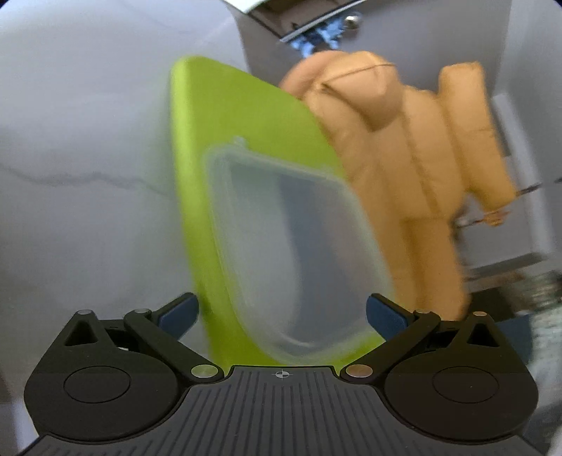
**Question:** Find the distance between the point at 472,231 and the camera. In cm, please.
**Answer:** 368 cm

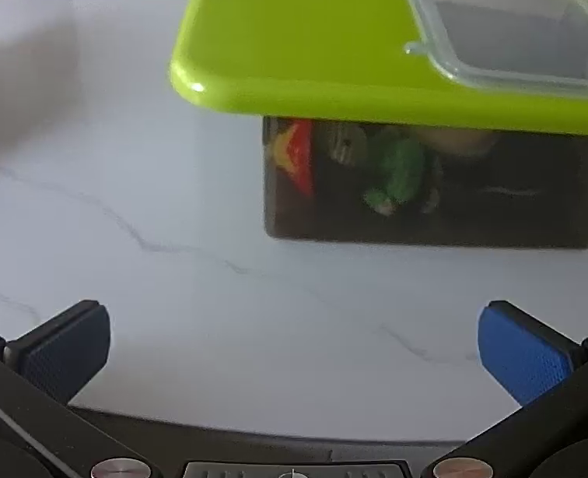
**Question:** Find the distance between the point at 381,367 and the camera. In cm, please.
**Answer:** 39 cm

